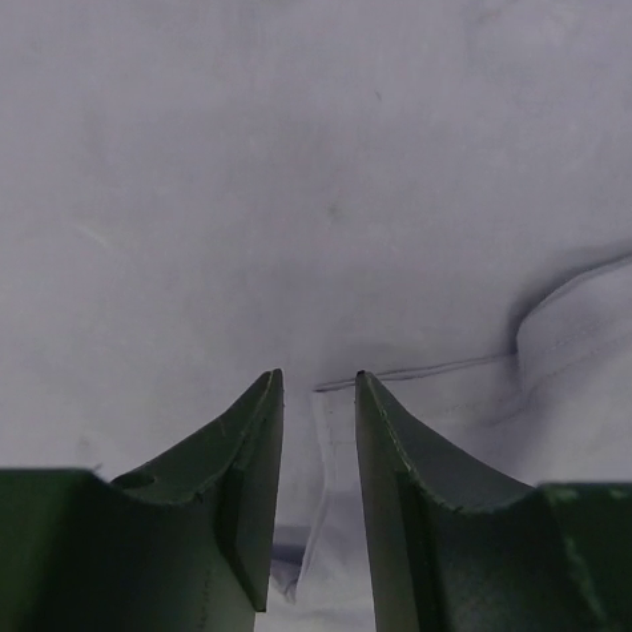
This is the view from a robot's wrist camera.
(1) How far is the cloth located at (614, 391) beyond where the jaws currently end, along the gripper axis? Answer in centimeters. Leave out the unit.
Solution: 1.4
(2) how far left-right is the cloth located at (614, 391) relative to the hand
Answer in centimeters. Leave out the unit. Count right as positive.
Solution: +10.2
